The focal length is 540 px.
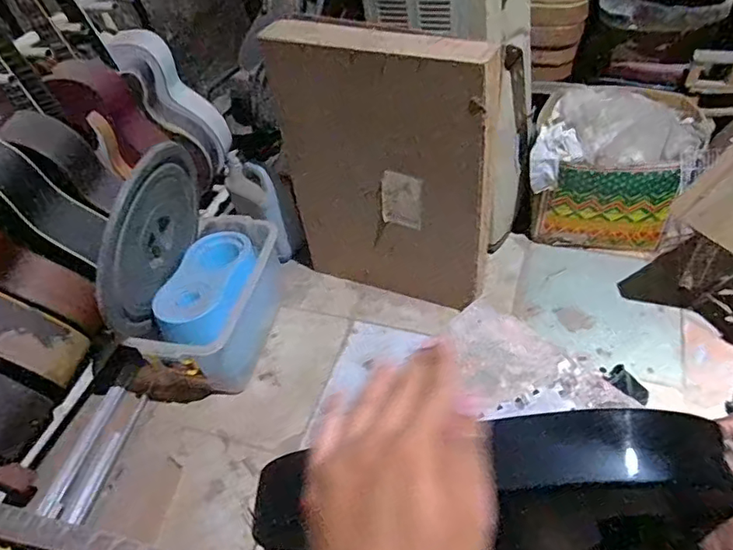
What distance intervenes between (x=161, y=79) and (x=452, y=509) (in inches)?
60.57

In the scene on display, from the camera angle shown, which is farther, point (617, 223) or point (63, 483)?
point (617, 223)

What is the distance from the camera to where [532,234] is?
153.9 cm

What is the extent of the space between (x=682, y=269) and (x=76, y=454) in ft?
5.063

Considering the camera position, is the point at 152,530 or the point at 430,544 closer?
the point at 430,544

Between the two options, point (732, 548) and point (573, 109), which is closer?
point (732, 548)

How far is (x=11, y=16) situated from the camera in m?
1.320

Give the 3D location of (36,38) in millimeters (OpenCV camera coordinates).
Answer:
(-811, -581, 1346)

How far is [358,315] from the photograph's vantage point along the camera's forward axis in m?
1.463

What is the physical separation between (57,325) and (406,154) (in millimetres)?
828

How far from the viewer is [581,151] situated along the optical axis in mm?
1364

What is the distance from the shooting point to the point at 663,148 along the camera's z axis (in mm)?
1311

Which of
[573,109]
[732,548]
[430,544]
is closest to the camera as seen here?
[430,544]

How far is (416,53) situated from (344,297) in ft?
2.275

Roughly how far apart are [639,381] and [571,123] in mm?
686

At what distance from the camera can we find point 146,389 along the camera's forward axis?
1.374 m

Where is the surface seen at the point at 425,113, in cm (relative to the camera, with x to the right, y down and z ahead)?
(11.7, -31.8, 106.8)

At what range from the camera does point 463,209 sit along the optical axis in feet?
3.850

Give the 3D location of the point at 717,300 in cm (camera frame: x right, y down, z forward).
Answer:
(84.3, 6.2, 129.1)

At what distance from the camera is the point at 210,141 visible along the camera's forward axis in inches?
64.06

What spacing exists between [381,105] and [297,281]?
61.6 centimetres

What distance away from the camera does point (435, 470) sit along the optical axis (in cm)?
26.1

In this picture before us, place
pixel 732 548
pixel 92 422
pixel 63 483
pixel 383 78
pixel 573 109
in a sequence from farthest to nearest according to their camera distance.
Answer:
pixel 573 109, pixel 92 422, pixel 63 483, pixel 383 78, pixel 732 548
